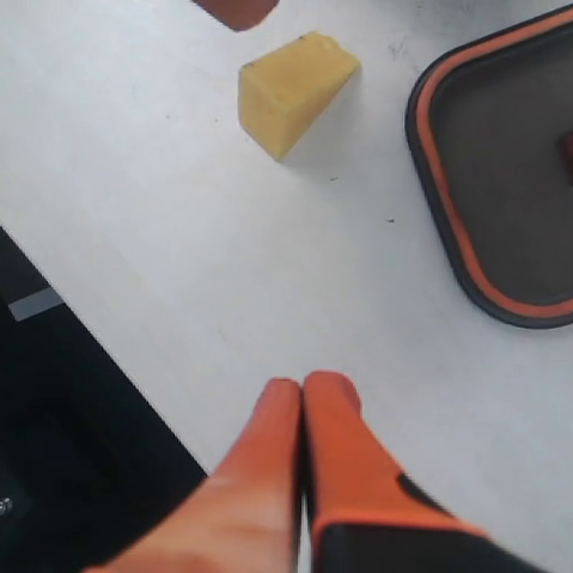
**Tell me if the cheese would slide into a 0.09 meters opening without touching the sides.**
yep

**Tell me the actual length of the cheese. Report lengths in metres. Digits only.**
0.067

